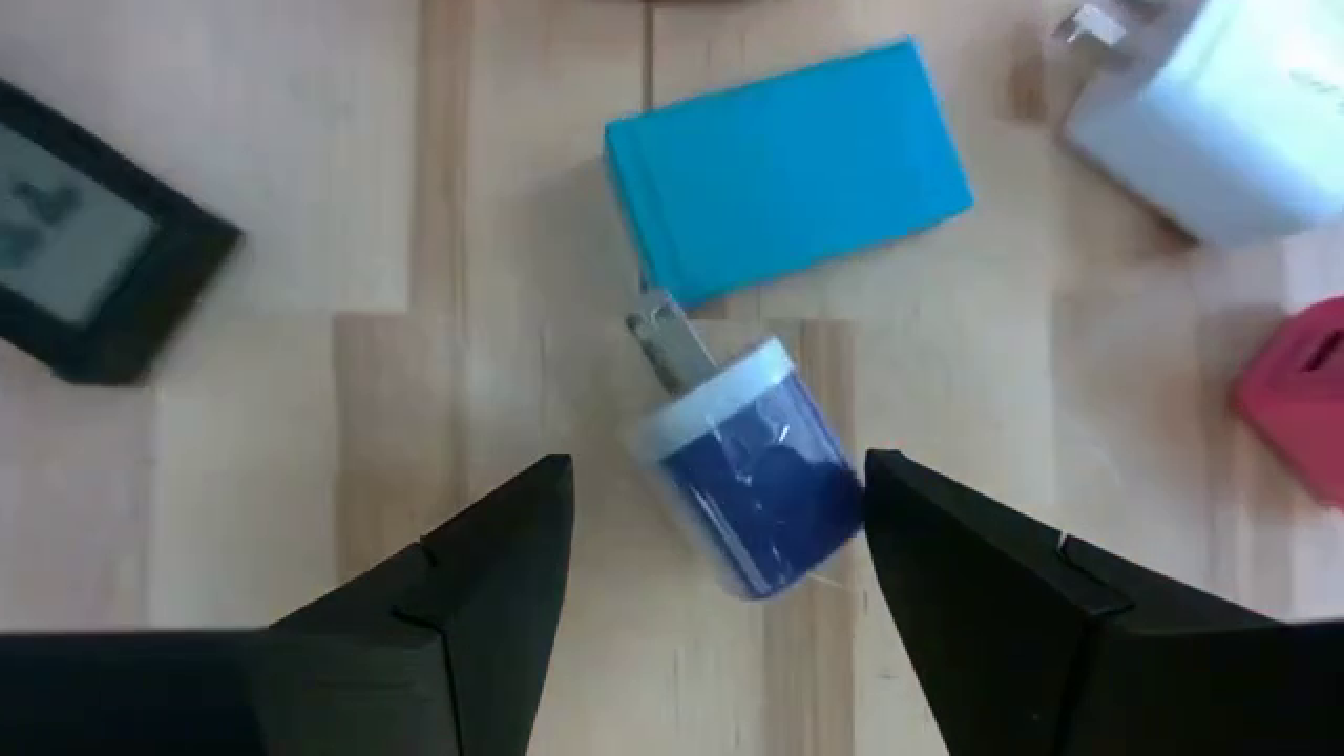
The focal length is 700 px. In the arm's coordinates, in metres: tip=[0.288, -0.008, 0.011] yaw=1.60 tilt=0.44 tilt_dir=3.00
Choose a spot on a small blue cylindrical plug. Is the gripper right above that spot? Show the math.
Small blue cylindrical plug: pixel (750, 473)
Spot straight below the gripper: (730, 491)
Offset right in the image: about 0.003 m
Offset up in the image: about 0.003 m
Image right, in the arm's axes = (cos(yaw), sin(yaw)) = (cos(1.60), sin(1.60)) = (-0.029, 1.000)
Image up, in the arm's axes = (-sin(yaw), cos(yaw)) = (-1.000, -0.029)
Move = offset right * image right + offset up * image up = 0.003 * (-0.029, 1.000) + 0.003 * (-1.000, -0.029) = (-0.003, 0.003) m
New position = tip + move = (0.288, -0.008) + (-0.003, 0.003) = (0.285, -0.005) m
Distance to move = sqrt((-0.003)^2 + 0.003^2) = 0.004 m
Lined up (within 0.02 m)? 0.004 < 0.02, so yes
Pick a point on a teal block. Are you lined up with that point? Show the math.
Teal block: pixel (788, 162)
Spot straight below the gripper: (730, 491)
Offset right in the image: about 0.013 m
Offset up in the image: about 0.061 m
Image right, in the arm's axes = (cos(yaw), sin(yaw)) = (cos(1.60), sin(1.60)) = (-0.029, 1.000)
Image up, in the arm's axes = (-sin(yaw), cos(yaw)) = (-1.000, -0.029)
Move = offset right * image right + offset up * image up = 0.013 * (-0.029, 1.000) + 0.061 * (-1.000, -0.029) = (-0.061, 0.011) m
New position = tip + move = (0.288, -0.008) + (-0.061, 0.011) = (0.227, 0.003) m
Distance to move = sqrt((-0.061)^2 + 0.011^2) = 0.062 m
Lined up (within 0.02 m)? 0.062 >= 0.02, so no
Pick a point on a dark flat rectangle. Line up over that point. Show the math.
Dark flat rectangle: pixel (95, 238)
Spot straight below the gripper: (730, 491)
Offset right in the image: about -0.108 m
Offset up in the image: about 0.041 m
Image right, in the arm's axes = (cos(yaw), sin(yaw)) = (cos(1.60), sin(1.60)) = (-0.029, 1.000)
Image up, in the arm's axes = (-sin(yaw), cos(yaw)) = (-1.000, -0.029)
Move = offset right * image right + offset up * image up = -0.108 * (-0.029, 1.000) + 0.041 * (-1.000, -0.029) = (-0.038, -0.109) m
New position = tip + move = (0.288, -0.008) + (-0.038, -0.109) = (0.250, -0.117) m
Distance to move = sqrt((-0.038)^2 + (-0.109)^2) = 0.115 m
Lined up to begin with (within 0.02 m)? 0.115 >= 0.02, so no
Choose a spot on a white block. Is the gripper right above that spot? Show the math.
White block: pixel (1221, 116)
Spot straight below the gripper: (730, 491)
Offset right in the image: about 0.095 m
Offset up in the image: about 0.069 m
Image right, in the arm's axes = (cos(yaw), sin(yaw)) = (cos(1.60), sin(1.60)) = (-0.029, 1.000)
Image up, in the arm's axes = (-sin(yaw), cos(yaw)) = (-1.000, -0.029)
Move = offset right * image right + offset up * image up = 0.095 * (-0.029, 1.000) + 0.069 * (-1.000, -0.029) = (-0.072, 0.093) m
New position = tip + move = (0.288, -0.008) + (-0.072, 0.093) = (0.216, 0.085) m
Distance to move = sqrt((-0.072)^2 + 0.093^2) = 0.118 m
Lined up (within 0.02 m)? 0.118 >= 0.02, so no
